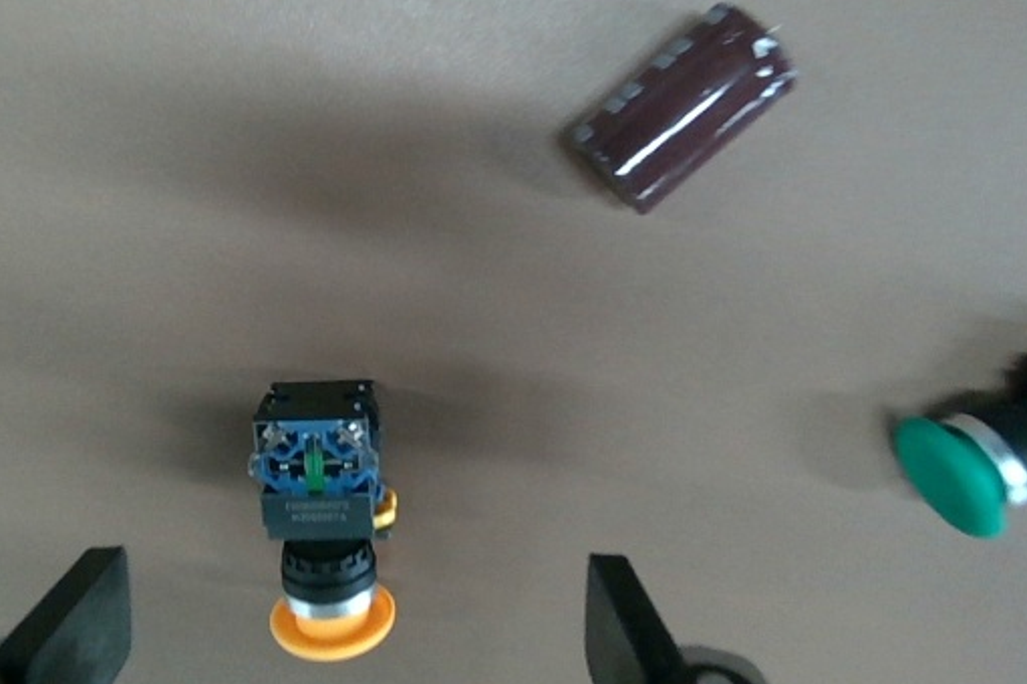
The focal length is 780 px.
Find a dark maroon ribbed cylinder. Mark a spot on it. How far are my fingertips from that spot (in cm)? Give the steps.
Where the fingertips would meet: pixel (364, 570), depth ≈ 16.4 cm
Dark maroon ribbed cylinder: pixel (675, 109), depth ≈ 19.6 cm
Ahead = object depth - fingertip depth = 19.6 - 16.4 = 3.2 cm
Right of the fingertips ≈ 7.6 cm
Down from the fingertips ≈ -10.4 cm
Straight-line distance = √(ahead² + right² + down²) = √(3.2² + 7.6² + (-10.4)²) = 13.3 cm
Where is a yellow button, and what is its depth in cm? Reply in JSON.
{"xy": [325, 526], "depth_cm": 22.4}
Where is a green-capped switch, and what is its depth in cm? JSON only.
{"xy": [971, 473], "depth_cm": 22.3}
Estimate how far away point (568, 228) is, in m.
0.230
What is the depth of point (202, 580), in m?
0.264
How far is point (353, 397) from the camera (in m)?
0.230
